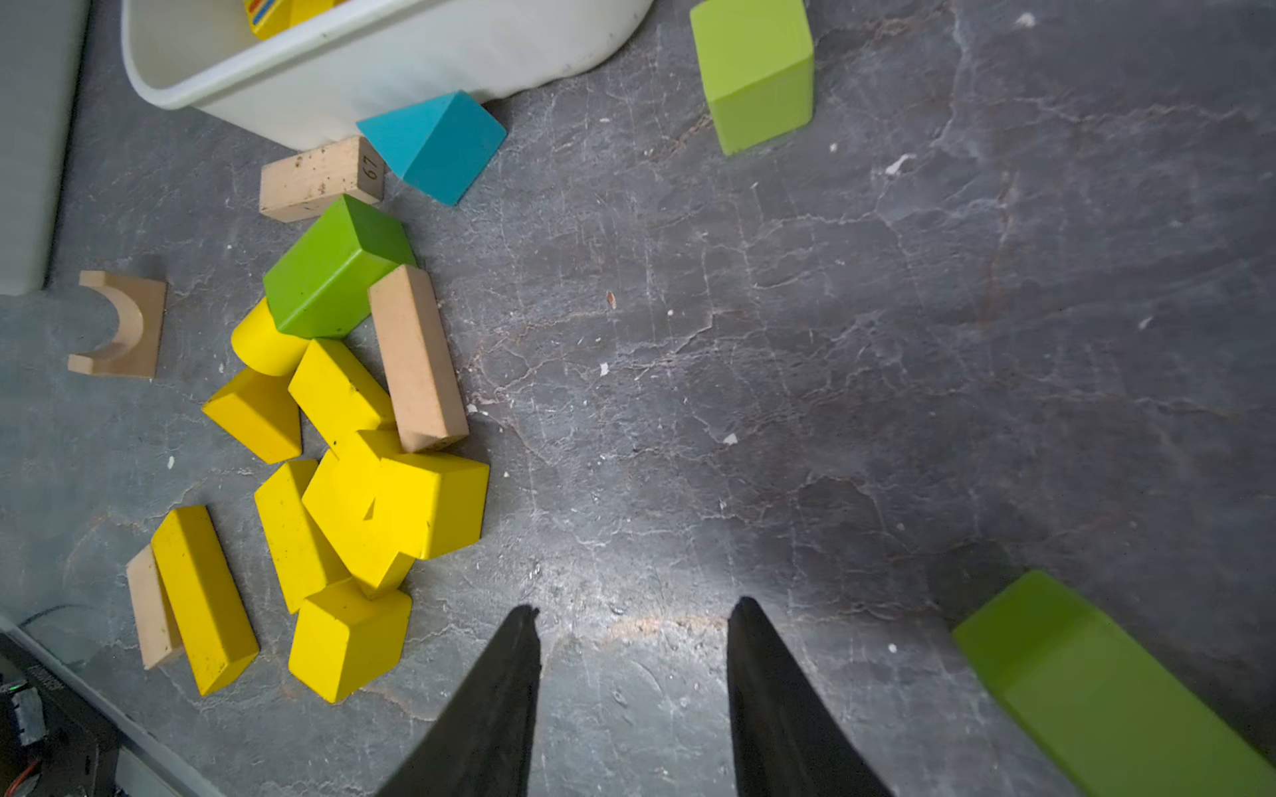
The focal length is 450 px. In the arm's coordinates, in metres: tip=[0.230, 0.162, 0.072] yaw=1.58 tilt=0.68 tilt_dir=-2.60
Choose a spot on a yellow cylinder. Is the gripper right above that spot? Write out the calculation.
Yellow cylinder: at (268, 350)
Spot straight below the gripper: (700, 564)
Offset right in the image ≈ -0.197 m
Offset up in the image ≈ 0.076 m
Image right, in the arm's axes = (cos(yaw), sin(yaw)) = (cos(1.58), sin(1.58)) = (-0.009, 1.000)
Image up, in the arm's axes = (-sin(yaw), cos(yaw)) = (-1.000, -0.009)
Move = offset right × image right + offset up × image up = -0.197 × (-0.009, 1.000) + 0.076 × (-1.000, -0.009) = (-0.074, -0.198) m
Goal = tip + move = (0.230, 0.162) + (-0.074, -0.198) = (0.156, -0.036) m
Length of the move = √((-0.074)² + (-0.198)²) = 0.211 m
Lined up (within 0.02 m)? 0.211 ≥ 0.02, so no
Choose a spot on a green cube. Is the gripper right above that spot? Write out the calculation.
Green cube: at (755, 48)
Spot straight below the gripper: (700, 564)
Offset right in the image ≈ 0.025 m
Offset up in the image ≈ 0.143 m
Image right, in the arm's axes = (cos(yaw), sin(yaw)) = (cos(1.58), sin(1.58)) = (-0.009, 1.000)
Image up, in the arm's axes = (-sin(yaw), cos(yaw)) = (-1.000, -0.009)
Move = offset right × image right + offset up × image up = 0.025 × (-0.009, 1.000) + 0.143 × (-1.000, -0.009) = (-0.143, 0.024) m
Goal = tip + move = (0.230, 0.162) + (-0.143, 0.024) = (0.087, 0.186) m
Length of the move = √((-0.143)² + 0.024²) = 0.145 m
Lined up (within 0.02 m)? 0.145 ≥ 0.02, so no
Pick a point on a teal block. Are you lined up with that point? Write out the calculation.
Teal block: at (436, 139)
Spot straight below the gripper: (700, 564)
Offset right in the image ≈ -0.097 m
Offset up in the image ≈ 0.148 m
Image right, in the arm's axes = (cos(yaw), sin(yaw)) = (cos(1.58), sin(1.58)) = (-0.009, 1.000)
Image up, in the arm's axes = (-sin(yaw), cos(yaw)) = (-1.000, -0.009)
Move = offset right × image right + offset up × image up = -0.097 × (-0.009, 1.000) + 0.148 × (-1.000, -0.009) = (-0.147, -0.098) m
Goal = tip + move = (0.230, 0.162) + (-0.147, -0.098) = (0.083, 0.064) m
Length of the move = √((-0.147)² + (-0.098)²) = 0.177 m
Lined up (within 0.02 m)? 0.177 ≥ 0.02, so no
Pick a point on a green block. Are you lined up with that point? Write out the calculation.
Green block: at (352, 247)
Spot straight below the gripper: (700, 564)
Offset right in the image ≈ -0.136 m
Offset up in the image ≈ 0.111 m
Image right, in the arm's axes = (cos(yaw), sin(yaw)) = (cos(1.58), sin(1.58)) = (-0.009, 1.000)
Image up, in the arm's axes = (-sin(yaw), cos(yaw)) = (-1.000, -0.009)
Move = offset right × image right + offset up × image up = -0.136 × (-0.009, 1.000) + 0.111 × (-1.000, -0.009) = (-0.110, -0.137) m
Goal = tip + move = (0.230, 0.162) + (-0.110, -0.137) = (0.120, 0.025) m
Length of the move = √((-0.110)² + (-0.137)²) = 0.176 m
Lined up (within 0.02 m)? 0.176 ≥ 0.02, so no
